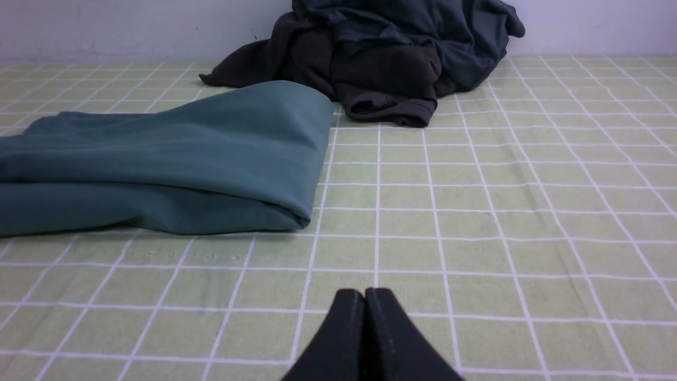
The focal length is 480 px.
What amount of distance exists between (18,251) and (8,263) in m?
0.01

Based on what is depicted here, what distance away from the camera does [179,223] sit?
0.38m

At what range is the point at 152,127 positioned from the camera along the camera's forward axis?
0.48 meters

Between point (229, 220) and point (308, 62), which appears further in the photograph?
point (308, 62)

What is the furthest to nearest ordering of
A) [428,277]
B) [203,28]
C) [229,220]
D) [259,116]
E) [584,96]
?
[203,28]
[584,96]
[259,116]
[229,220]
[428,277]

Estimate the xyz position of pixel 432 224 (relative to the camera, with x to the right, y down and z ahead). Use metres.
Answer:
(0.068, 0.020, 0.386)

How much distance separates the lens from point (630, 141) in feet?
1.61

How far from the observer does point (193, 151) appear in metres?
0.42

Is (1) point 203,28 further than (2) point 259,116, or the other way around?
(1) point 203,28

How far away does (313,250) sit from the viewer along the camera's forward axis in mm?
362

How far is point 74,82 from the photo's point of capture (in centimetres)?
69.9

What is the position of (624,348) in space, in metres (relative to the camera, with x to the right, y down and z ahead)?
(0.160, 0.087, 0.280)

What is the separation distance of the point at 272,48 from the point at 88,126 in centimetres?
24.1

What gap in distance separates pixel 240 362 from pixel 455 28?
18.10 inches

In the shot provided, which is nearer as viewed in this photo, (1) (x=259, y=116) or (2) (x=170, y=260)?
(2) (x=170, y=260)

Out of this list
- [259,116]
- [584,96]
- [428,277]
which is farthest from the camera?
[584,96]

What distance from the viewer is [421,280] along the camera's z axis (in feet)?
1.09

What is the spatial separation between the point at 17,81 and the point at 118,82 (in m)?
0.17

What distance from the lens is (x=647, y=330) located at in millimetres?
290

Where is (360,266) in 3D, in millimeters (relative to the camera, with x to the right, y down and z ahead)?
(9, 48, 344)

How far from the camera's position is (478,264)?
0.34 metres

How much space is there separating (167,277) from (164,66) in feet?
1.67

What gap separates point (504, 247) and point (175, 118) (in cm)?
34.5
